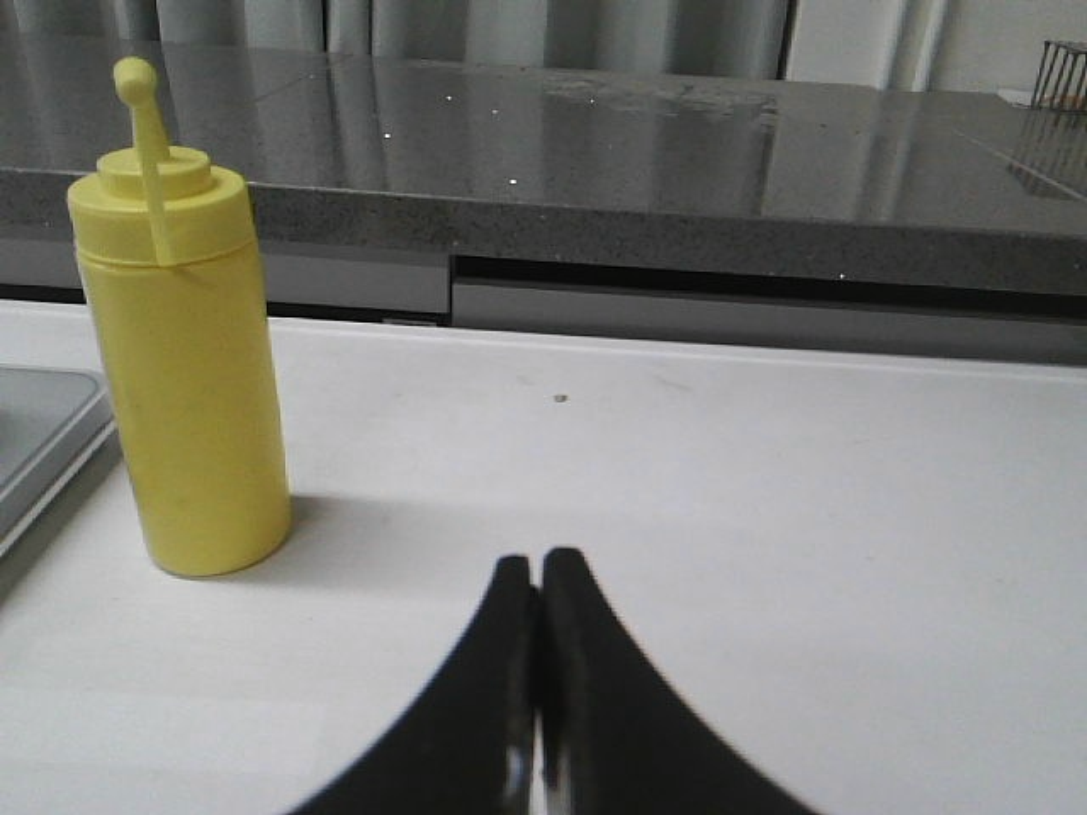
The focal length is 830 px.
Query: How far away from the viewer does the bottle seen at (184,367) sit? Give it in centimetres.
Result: Depth: 30.9 cm.
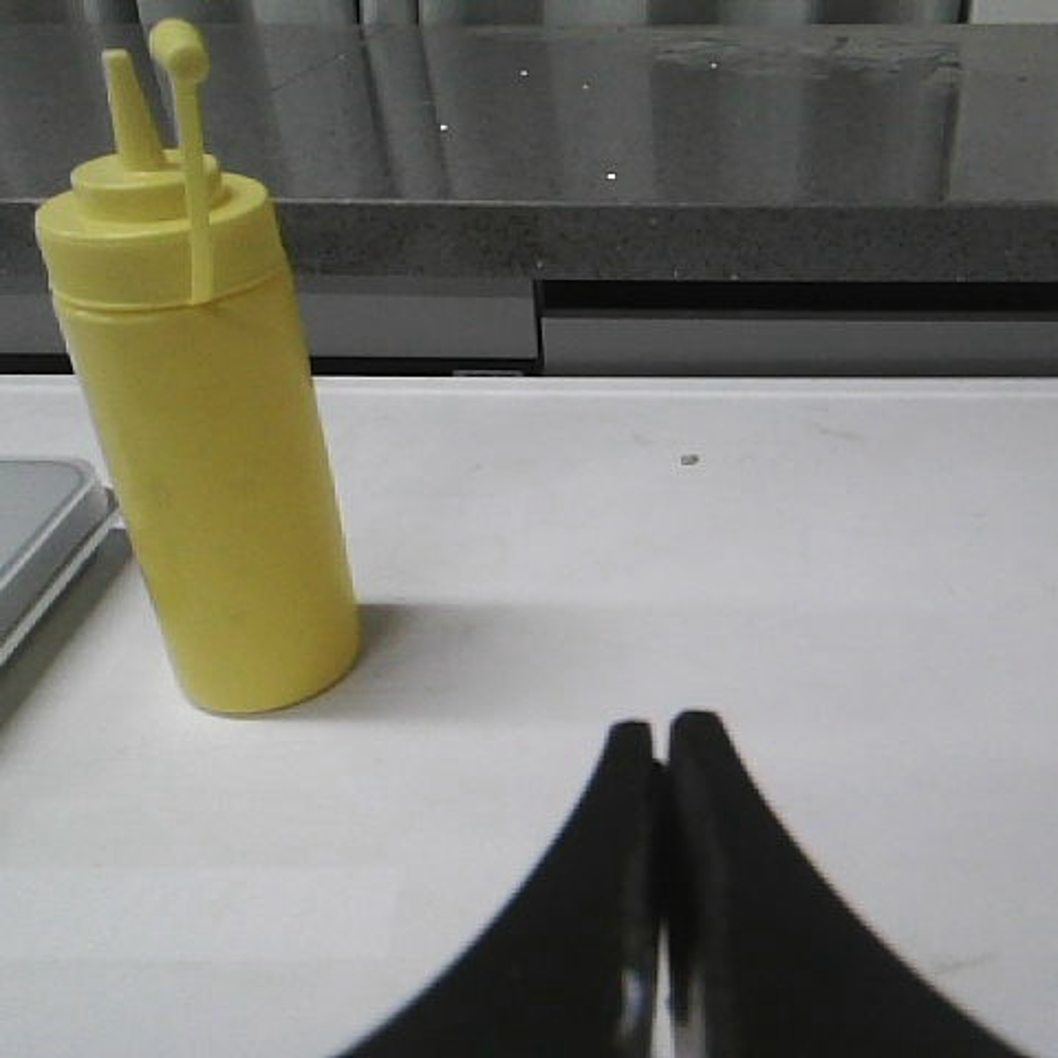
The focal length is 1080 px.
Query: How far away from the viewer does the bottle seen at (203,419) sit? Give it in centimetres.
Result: Depth: 30.4 cm.
